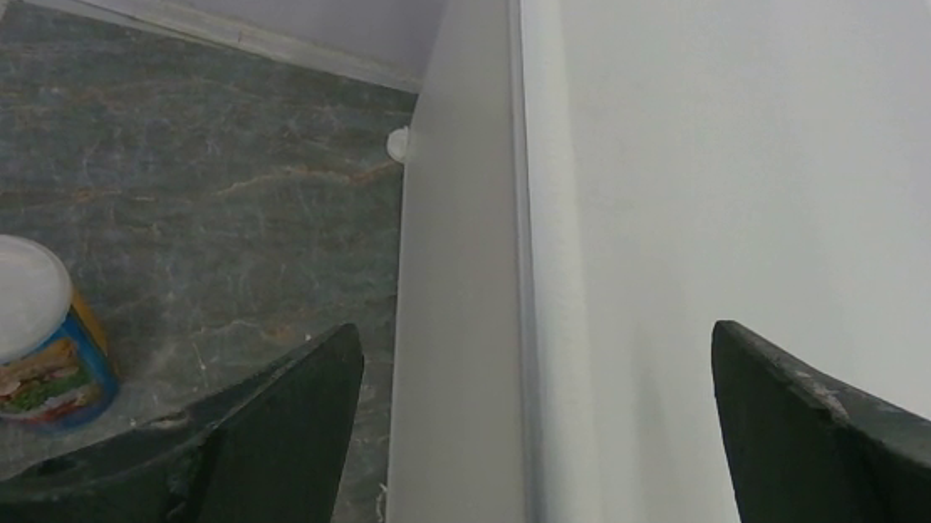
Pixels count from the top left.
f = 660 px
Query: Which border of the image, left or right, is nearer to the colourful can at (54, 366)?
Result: Left.
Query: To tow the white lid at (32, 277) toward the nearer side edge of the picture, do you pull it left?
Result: Yes.
